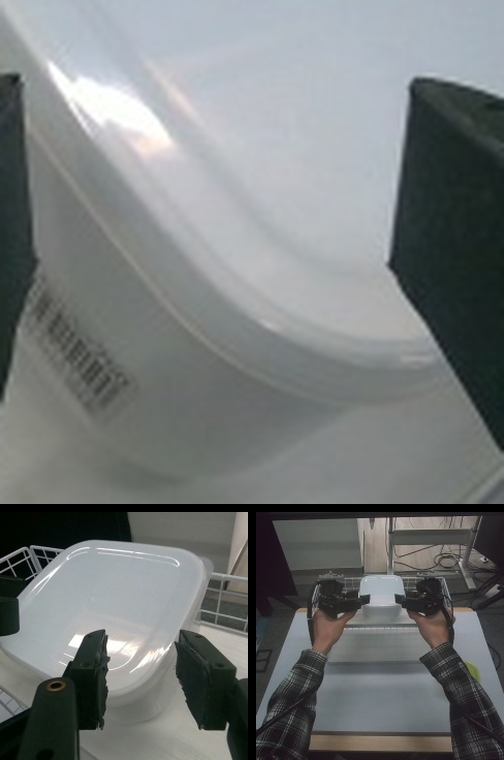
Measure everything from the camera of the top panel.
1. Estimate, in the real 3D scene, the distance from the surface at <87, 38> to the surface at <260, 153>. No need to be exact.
About 5 cm.
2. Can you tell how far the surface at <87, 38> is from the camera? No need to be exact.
About 20 cm.
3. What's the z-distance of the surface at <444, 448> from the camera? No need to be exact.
About 40 cm.
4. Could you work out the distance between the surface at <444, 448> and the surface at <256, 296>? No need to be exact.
About 25 cm.
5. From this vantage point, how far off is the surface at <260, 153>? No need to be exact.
About 20 cm.
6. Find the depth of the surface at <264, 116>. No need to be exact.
About 21 cm.
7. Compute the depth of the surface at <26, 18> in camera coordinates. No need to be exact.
About 19 cm.
